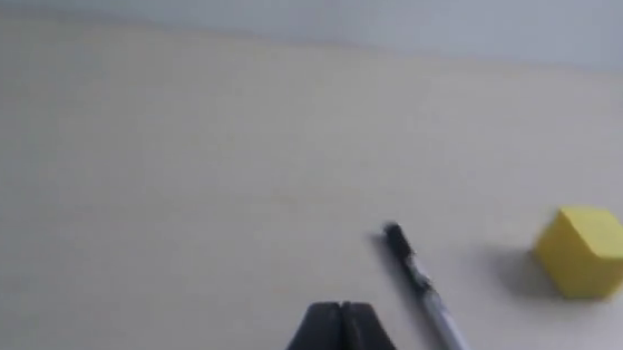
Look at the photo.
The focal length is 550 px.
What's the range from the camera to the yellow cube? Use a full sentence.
From where the picture was taken, the yellow cube is about 483 millimetres away.

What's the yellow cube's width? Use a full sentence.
In reality, the yellow cube is 85 millimetres wide.

